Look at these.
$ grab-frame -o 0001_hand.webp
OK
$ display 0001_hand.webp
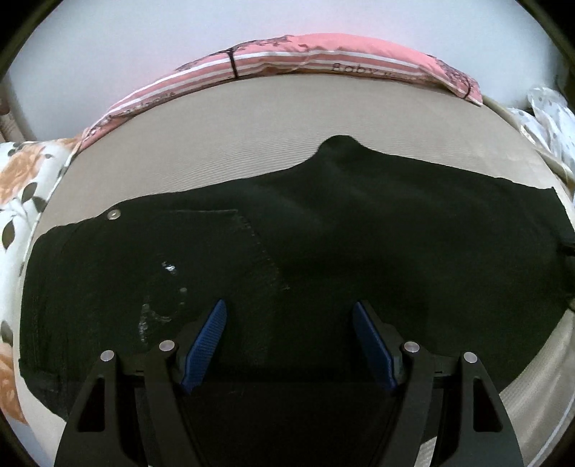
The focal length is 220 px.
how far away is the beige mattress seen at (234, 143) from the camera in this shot 21.9 centimeters
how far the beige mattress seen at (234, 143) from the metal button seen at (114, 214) 14.7 centimeters
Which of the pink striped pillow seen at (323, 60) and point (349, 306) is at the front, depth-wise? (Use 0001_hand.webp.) point (349, 306)
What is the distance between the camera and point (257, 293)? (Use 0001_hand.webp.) 11.7 centimeters
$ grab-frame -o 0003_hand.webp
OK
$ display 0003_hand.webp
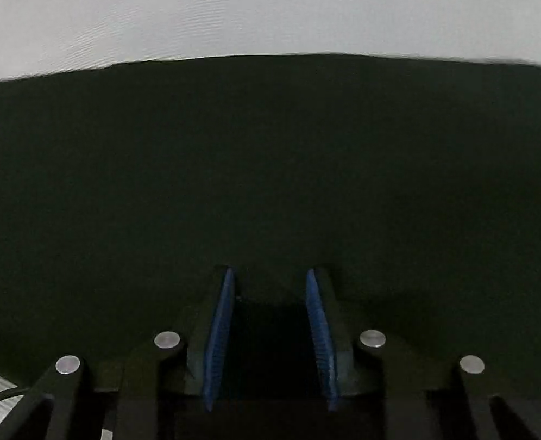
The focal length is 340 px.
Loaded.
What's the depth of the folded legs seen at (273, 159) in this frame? 14.3 centimeters
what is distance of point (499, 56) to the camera 13.7 centimeters
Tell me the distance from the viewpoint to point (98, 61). 19.1 centimeters
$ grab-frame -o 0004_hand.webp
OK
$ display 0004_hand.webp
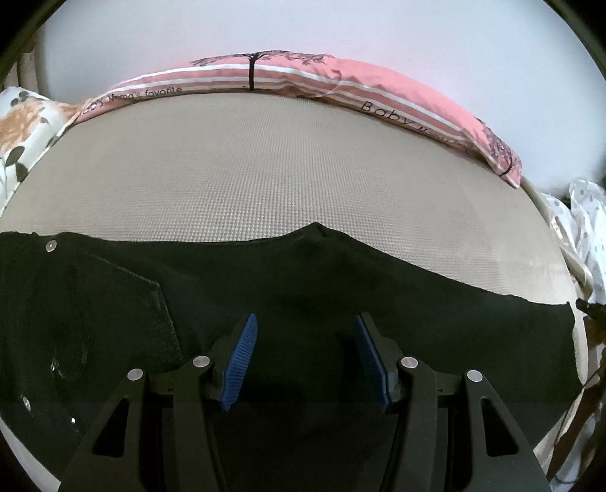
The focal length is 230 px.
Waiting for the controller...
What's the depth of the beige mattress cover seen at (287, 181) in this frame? 21.1 centimeters
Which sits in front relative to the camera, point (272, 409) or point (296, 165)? point (272, 409)
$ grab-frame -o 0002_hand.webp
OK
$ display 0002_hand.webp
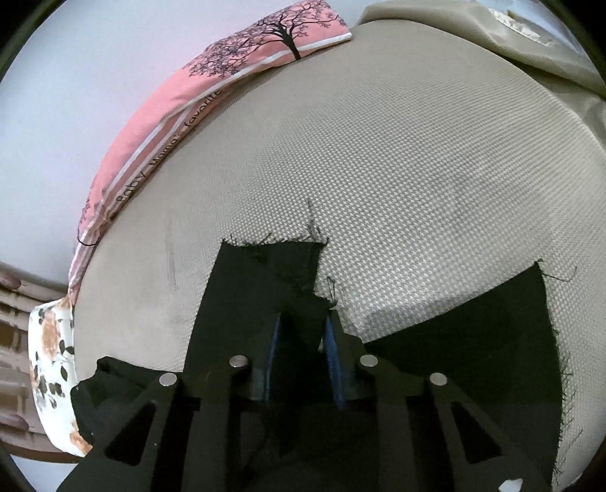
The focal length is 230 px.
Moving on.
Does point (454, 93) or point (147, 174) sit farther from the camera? point (147, 174)
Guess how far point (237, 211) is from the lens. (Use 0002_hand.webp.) 21.7 centimeters
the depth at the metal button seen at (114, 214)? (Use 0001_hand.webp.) 11.9 centimeters
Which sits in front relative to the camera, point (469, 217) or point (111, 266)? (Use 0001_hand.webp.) point (111, 266)
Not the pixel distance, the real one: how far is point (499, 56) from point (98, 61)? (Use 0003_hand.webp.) 25.6 centimeters
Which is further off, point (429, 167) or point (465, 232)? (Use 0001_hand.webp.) point (429, 167)
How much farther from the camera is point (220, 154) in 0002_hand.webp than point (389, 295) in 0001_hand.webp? 14.2 centimeters
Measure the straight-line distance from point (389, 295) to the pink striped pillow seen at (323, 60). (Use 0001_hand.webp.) 41.4 centimeters
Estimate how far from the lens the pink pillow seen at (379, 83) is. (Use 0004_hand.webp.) 28.0 centimeters
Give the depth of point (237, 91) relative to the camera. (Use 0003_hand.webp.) 15.6 centimeters
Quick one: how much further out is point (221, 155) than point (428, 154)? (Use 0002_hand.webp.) 10.8 centimeters
